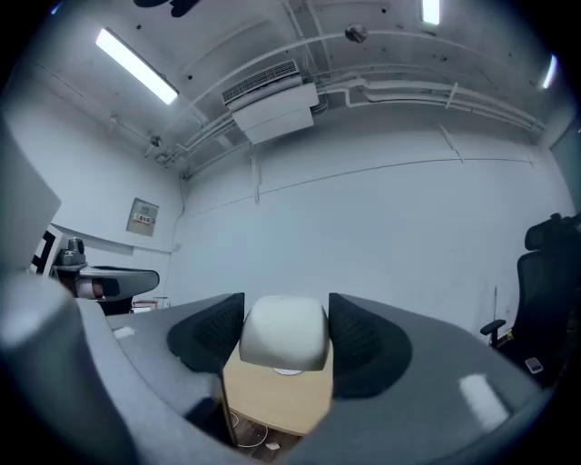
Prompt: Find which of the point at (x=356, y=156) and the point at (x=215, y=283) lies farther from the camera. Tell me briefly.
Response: The point at (x=215, y=283) sits farther back.

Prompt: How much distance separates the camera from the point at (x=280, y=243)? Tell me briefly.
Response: It's roughly 1.31 m from the lens.

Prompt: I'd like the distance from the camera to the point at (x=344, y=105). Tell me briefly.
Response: 1.34 m, roughly.

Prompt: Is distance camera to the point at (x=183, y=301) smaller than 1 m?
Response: No

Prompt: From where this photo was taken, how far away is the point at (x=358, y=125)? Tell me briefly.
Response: Roughly 1.34 m from the viewpoint.

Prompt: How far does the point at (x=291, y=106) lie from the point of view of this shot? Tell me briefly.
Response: Maybe 1.12 m.

